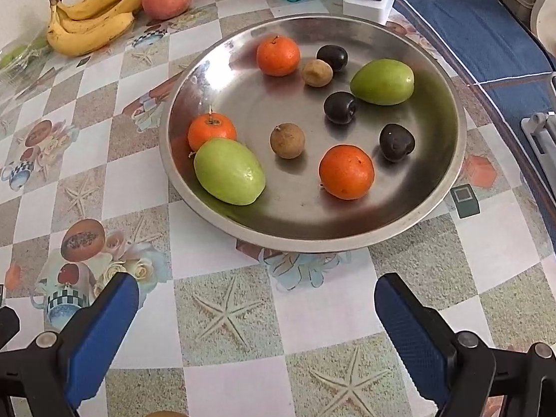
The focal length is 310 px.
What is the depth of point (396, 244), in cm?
18.1
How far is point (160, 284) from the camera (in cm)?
20.1
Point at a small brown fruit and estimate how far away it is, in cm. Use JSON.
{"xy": [287, 139], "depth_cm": 21.0}
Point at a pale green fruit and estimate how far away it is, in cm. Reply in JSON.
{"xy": [229, 171], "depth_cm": 19.1}
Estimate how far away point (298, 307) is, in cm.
17.7
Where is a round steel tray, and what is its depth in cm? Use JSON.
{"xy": [293, 216], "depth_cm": 20.4}
